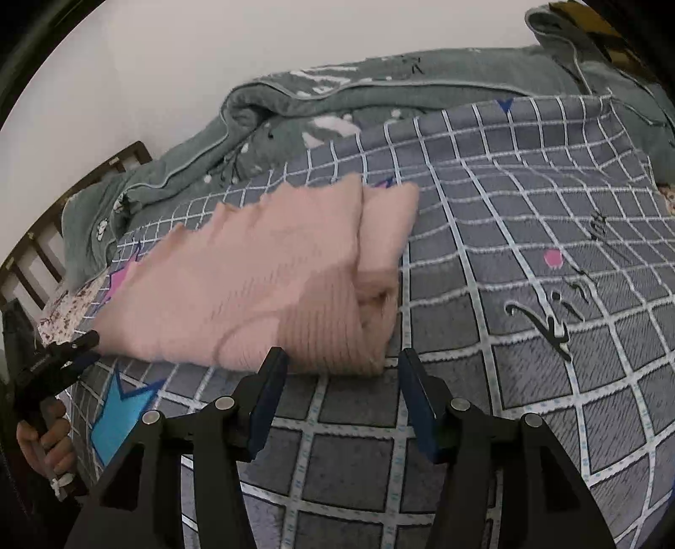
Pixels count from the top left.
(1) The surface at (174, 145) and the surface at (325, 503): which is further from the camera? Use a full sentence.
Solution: Of the pair the surface at (174, 145) and the surface at (325, 503), the one farther out is the surface at (174, 145).
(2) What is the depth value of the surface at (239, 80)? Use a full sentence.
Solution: The scene depth at the surface at (239, 80) is 62.1 cm.
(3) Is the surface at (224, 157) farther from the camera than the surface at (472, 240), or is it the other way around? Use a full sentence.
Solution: Of the two, the surface at (224, 157) and the surface at (472, 240), the farther is the surface at (224, 157).
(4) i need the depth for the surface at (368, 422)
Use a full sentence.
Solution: The distance between the lens and the surface at (368, 422) is 10.7 cm.
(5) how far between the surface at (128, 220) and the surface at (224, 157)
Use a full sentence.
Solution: Going straight from the surface at (128, 220) to the surface at (224, 157) covers 36.5 cm.
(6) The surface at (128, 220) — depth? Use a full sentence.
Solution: Seen from the camera, the surface at (128, 220) lies at a depth of 50.9 cm.
